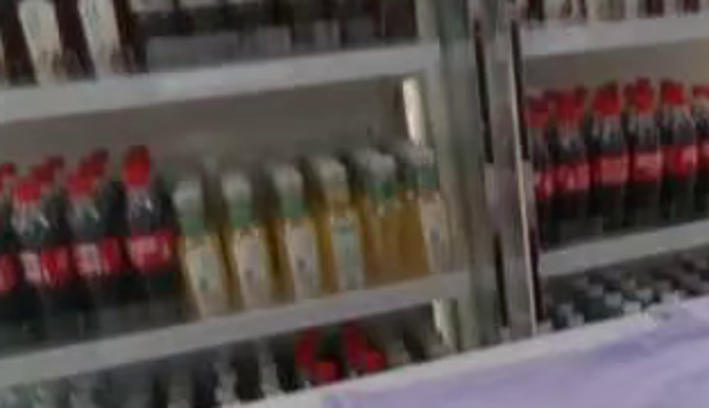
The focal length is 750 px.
Input: Need the closer of the spot at 325,123 and the spot at 701,316 to the camera.
Output: I'd say the spot at 701,316.
Input: Need the closer of the spot at 134,119 and the spot at 193,209 to the camera.
Output: I'd say the spot at 193,209.
Input: Need the closer of the spot at 334,286 and the spot at 506,361 to the camera.
Output: I'd say the spot at 506,361.
Input: Length of the straight line joining the spot at 506,361 and the spot at 134,119?
Output: Roughly 72.1 cm.
Input: For this image, determine the depth of the spot at 694,352.
Output: Roughly 49.9 cm from the viewpoint.
